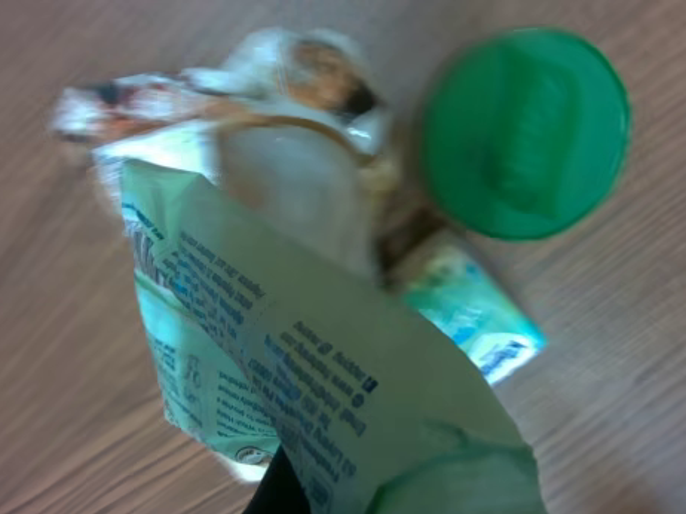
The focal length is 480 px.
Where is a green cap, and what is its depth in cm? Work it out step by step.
Location: (527, 109)
Edges: (525, 30), (525, 238)
Apparent span = 238 - 30 = 208 px
True span ≈ 6.3 cm
Depth = focal length × true span / apparent span = 480 × 6.3 / 208 = 14.5 cm
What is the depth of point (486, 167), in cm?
15.3
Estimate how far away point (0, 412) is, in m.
0.27
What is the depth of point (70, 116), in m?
0.20
